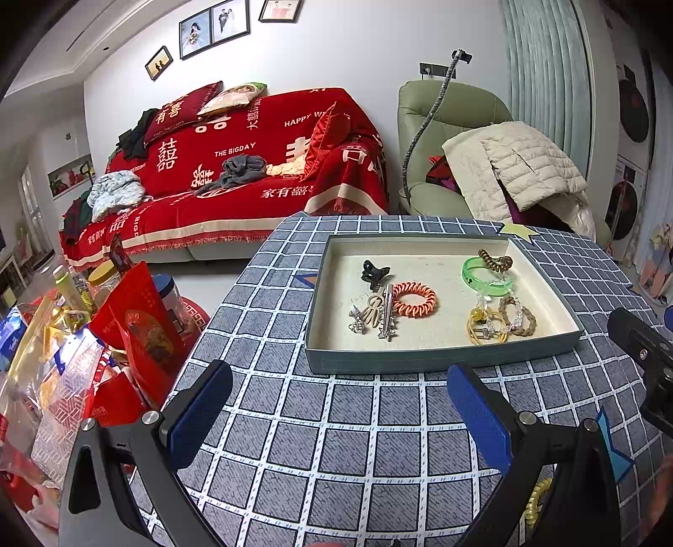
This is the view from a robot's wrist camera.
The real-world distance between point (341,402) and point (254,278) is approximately 217 millimetres.
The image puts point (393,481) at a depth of 142 millimetres.
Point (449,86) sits 994 millimetres from the camera.
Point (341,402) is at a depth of 199 millimetres.
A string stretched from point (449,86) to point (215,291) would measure 1690 millimetres.
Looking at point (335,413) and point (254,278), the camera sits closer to point (335,413).
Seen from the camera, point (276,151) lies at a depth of 1402 millimetres.
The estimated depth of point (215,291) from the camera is 1260 millimetres.
